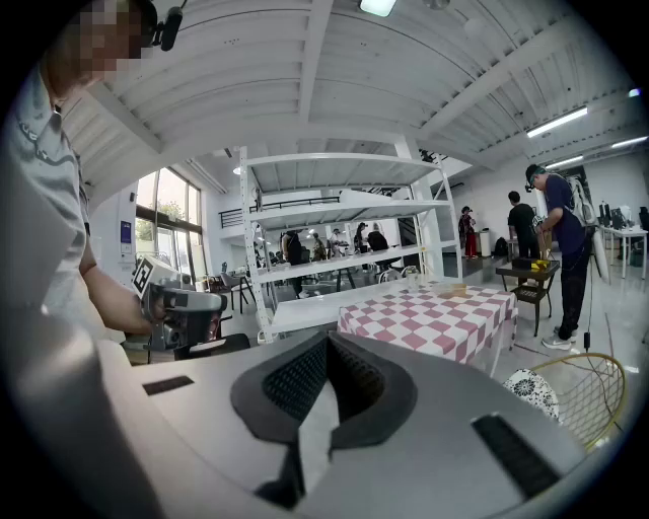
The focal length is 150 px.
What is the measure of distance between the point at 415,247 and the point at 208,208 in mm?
7755

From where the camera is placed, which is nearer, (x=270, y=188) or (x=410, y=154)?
(x=270, y=188)

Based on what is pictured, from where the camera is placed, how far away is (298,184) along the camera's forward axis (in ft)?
5.047

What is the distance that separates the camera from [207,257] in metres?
5.490

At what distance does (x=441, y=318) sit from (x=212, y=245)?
294.40 inches

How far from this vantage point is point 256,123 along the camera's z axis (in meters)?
1.402

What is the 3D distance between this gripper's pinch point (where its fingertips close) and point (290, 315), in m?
1.161

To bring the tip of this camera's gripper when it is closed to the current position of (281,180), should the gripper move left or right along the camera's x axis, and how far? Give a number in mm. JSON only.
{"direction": "left", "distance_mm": 433}

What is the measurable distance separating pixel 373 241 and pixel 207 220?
6.679m

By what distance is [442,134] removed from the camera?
1.908 metres

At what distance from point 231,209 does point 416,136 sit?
727.3cm

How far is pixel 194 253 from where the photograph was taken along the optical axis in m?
4.838

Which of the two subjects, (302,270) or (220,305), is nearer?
(220,305)

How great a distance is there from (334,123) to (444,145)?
7.030ft

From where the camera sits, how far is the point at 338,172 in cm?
139.1

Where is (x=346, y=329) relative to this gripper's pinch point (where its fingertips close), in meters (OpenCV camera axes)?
(0.119, 0.349, 0.706)

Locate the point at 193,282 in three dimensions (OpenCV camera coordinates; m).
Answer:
(-4.811, 0.861, 4.483)

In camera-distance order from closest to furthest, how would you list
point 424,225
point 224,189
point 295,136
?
point 295,136
point 424,225
point 224,189

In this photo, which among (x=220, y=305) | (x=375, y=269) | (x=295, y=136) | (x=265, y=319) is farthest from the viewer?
(x=375, y=269)

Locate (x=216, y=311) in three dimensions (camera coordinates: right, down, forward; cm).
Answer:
(-15.7, 7.6, 18.5)

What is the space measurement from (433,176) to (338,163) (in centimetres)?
435.9

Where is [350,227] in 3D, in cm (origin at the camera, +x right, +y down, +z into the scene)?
(97.3, -126.2, 612.3)

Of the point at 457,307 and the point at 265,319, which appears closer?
the point at 457,307

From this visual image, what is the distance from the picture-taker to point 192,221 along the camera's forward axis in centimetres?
497.1

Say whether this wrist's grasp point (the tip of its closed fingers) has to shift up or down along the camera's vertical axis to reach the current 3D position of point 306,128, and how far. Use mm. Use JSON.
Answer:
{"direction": "up", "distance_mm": 1658}

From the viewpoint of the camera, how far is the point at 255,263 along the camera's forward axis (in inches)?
38.08

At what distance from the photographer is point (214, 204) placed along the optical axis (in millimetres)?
5961
